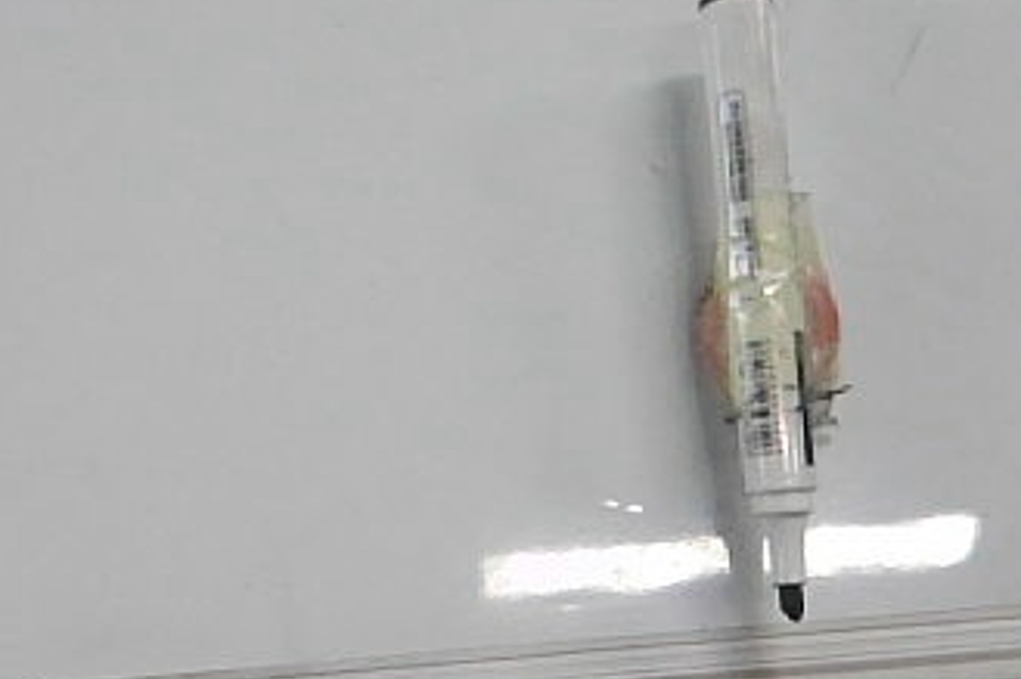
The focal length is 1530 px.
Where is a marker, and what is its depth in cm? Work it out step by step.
Position in the image: (761, 283)
Endpoints: (718, 296), (802, 286)
Apparent span = √((802 - 718)² + (296 - 286)²) = 85 px
True span ≈ 1.7 cm
Depth = focal length × true span / apparent span = 1530 × 1.7 / 85 = 30.6 cm
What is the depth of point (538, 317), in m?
0.332
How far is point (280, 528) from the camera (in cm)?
32.3
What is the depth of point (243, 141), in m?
0.338
